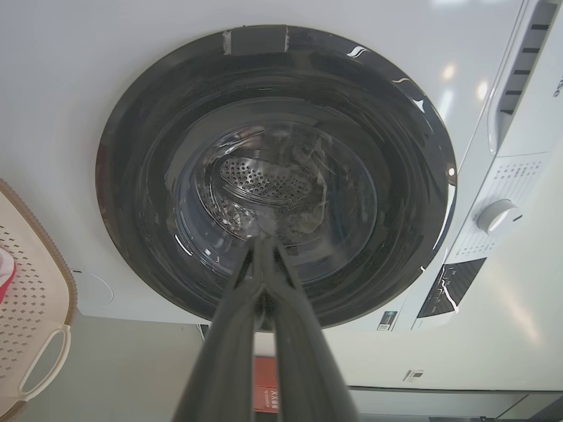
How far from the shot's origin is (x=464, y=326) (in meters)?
0.643

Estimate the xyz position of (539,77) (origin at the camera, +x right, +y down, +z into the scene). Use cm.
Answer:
(27.9, -14.5, 30.9)

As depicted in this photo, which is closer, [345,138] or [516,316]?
[345,138]

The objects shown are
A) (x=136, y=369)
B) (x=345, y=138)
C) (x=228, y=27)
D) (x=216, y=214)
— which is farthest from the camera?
(x=136, y=369)

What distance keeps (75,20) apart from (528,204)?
25.06 inches

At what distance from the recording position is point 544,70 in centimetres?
30.5

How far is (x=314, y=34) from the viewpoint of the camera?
28.7 centimetres

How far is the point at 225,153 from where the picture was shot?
0.411m

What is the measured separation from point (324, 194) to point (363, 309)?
0.202 meters

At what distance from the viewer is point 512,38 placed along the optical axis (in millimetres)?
288

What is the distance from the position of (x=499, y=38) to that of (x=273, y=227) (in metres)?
0.375

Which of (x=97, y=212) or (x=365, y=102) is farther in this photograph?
(x=97, y=212)

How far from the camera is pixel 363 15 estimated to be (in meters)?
0.282

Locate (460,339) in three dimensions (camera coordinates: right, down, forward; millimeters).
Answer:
(408, 295, 677)

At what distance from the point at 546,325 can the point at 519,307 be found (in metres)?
0.102

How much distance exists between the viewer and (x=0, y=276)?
15.46 inches

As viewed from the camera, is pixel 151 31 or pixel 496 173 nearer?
pixel 151 31

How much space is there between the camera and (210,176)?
17.14 inches

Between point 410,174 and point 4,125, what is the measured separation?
1.844 ft

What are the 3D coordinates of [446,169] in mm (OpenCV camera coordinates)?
(200, -51, 360)

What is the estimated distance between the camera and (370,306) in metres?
0.480

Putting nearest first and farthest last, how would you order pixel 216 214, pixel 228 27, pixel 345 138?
pixel 228 27, pixel 345 138, pixel 216 214

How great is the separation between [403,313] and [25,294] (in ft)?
2.194
